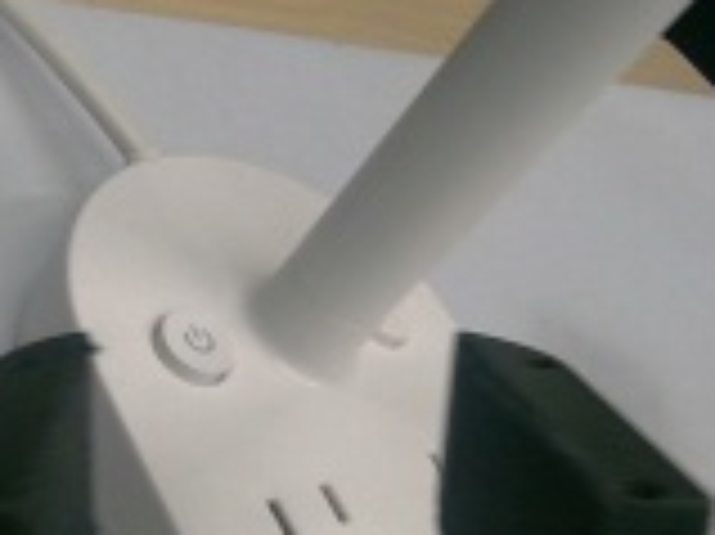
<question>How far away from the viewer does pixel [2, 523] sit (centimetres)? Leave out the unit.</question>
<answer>6.7</answer>
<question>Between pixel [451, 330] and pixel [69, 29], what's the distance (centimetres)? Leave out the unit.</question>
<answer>14.4</answer>
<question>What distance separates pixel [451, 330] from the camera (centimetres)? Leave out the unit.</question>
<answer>23.1</answer>
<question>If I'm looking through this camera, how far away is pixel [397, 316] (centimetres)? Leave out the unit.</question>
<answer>22.0</answer>
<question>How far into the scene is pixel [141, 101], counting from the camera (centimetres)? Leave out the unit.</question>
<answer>27.8</answer>
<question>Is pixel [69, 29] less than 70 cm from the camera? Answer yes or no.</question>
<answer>Yes.</answer>
